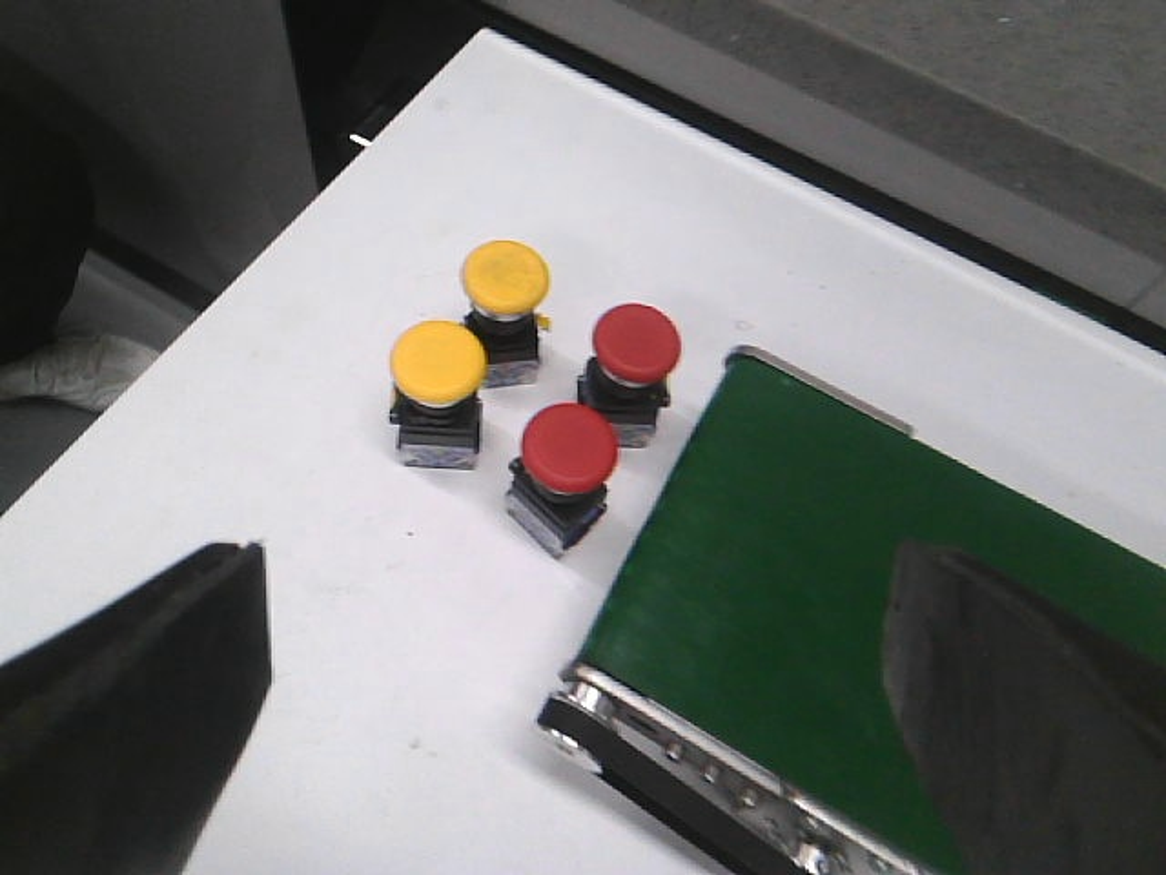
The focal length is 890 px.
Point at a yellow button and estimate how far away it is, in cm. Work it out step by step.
Position in the image: (434, 360)
Edge pixels: (390, 363), (485, 363)
Size in the image = 485 - 390 = 95 px
Physical size ~ 3.7 cm
Depth = focal length * physical size / size in the image = 890 * 3.7 / 95 = 34.7 cm
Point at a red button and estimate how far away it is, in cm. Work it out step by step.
Position in the image: (569, 442)
Edge pixels: (521, 448), (616, 448)
Size in the image = 616 - 521 = 95 px
Physical size ~ 3.7 cm
Depth = focal length * physical size / size in the image = 890 * 3.7 / 95 = 34.7 cm
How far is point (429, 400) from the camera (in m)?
0.347
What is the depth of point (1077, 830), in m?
0.071
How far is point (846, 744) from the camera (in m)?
0.311
